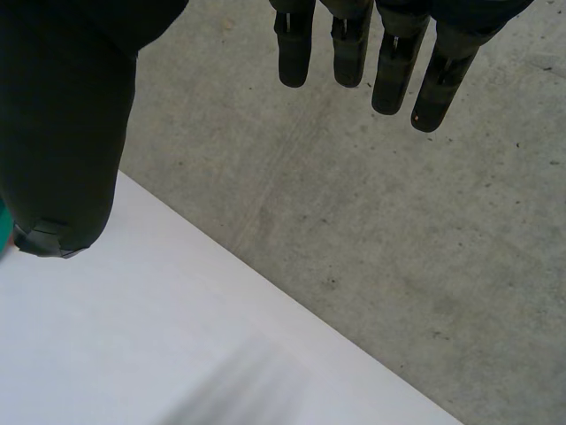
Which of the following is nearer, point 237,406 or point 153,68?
point 237,406

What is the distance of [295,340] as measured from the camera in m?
0.564

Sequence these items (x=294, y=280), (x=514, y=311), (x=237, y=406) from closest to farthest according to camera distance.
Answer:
1. (x=237, y=406)
2. (x=514, y=311)
3. (x=294, y=280)

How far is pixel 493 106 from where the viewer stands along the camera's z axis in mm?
568

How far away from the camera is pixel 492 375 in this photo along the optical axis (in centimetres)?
58.5

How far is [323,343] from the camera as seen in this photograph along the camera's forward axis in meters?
0.600

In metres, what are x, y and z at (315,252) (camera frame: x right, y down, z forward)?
(0.069, 0.085, 0.686)

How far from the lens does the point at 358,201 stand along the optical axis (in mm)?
652

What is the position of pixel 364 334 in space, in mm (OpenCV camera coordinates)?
(161, 236, 659)

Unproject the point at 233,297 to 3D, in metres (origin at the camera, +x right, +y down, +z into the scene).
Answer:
(-0.077, 0.147, 0.581)

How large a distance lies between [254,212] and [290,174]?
110 millimetres

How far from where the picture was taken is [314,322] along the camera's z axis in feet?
2.156

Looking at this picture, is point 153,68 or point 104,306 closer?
point 104,306

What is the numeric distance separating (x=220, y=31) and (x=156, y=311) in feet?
1.930

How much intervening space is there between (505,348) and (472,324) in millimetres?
60

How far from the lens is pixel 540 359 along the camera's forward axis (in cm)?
55.9

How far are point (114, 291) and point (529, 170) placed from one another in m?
0.642

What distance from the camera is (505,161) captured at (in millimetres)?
565

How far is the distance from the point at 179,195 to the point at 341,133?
38.5 cm

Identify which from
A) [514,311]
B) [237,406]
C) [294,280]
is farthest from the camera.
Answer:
[294,280]

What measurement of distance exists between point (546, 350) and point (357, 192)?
0.396 meters

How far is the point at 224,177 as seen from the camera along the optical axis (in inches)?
29.54

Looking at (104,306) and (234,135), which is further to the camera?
(234,135)
